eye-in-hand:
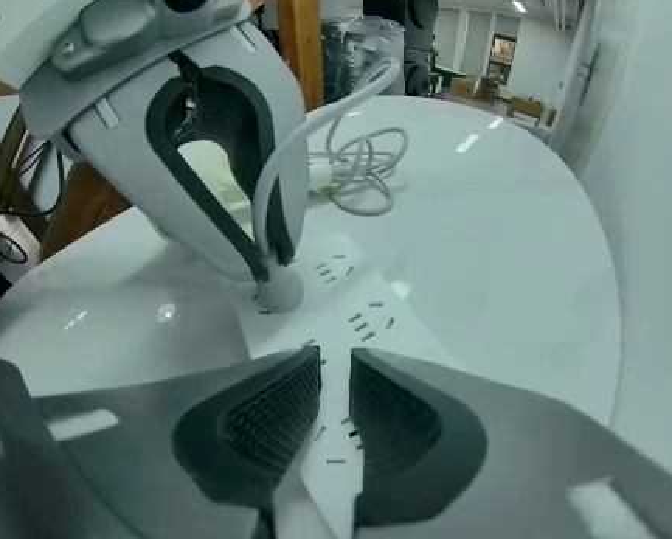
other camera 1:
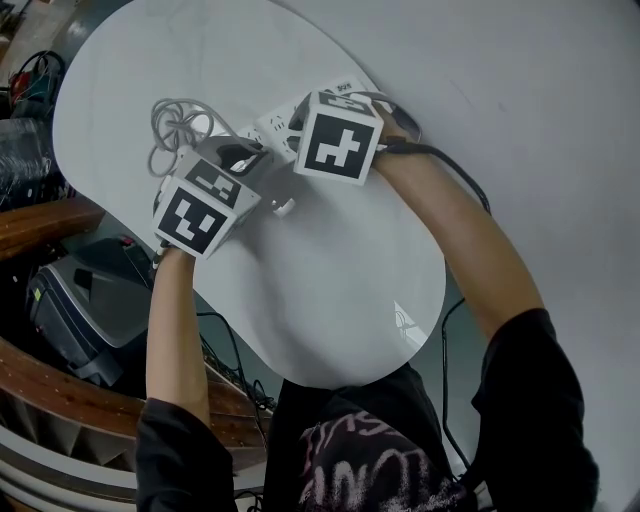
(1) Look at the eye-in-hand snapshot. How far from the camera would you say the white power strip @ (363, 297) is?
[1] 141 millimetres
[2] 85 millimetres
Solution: [1]
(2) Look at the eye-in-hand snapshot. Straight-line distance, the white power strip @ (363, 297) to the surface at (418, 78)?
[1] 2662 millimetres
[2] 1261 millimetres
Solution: [1]
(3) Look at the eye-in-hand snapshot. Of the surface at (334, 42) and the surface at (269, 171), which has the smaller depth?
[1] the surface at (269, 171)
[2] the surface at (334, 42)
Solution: [1]
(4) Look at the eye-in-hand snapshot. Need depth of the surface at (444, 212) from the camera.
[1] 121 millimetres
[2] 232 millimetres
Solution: [2]
